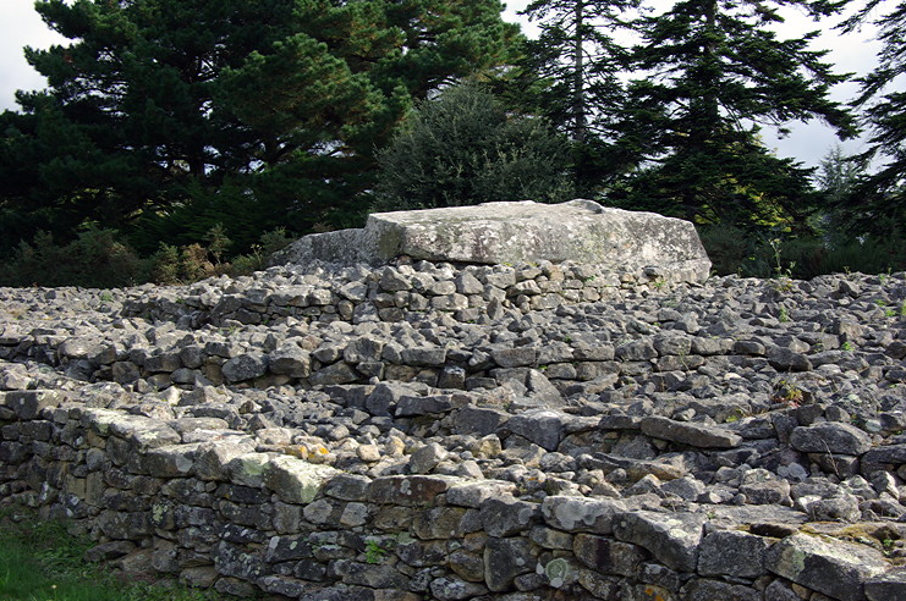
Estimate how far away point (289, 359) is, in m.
5.70
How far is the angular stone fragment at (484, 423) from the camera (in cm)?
446.9
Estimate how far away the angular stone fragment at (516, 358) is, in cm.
546.1
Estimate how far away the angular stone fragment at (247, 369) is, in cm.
578.9
